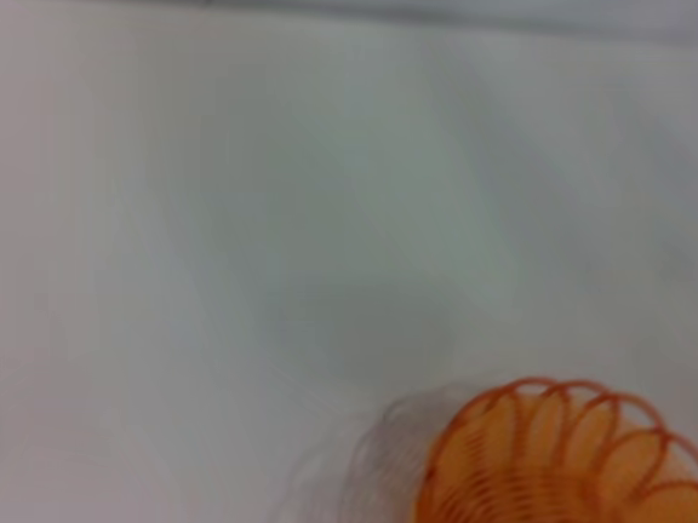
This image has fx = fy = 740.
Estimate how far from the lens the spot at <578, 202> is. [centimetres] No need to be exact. 50
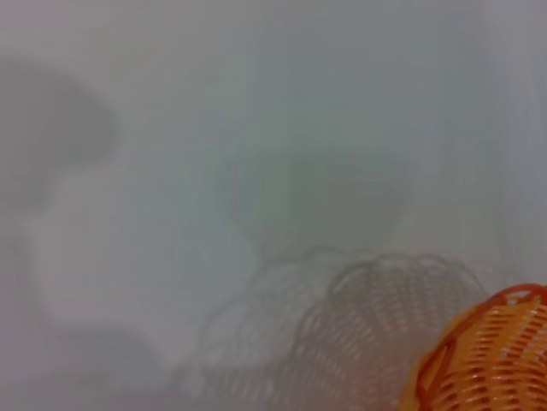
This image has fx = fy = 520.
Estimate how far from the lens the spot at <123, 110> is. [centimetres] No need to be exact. 20
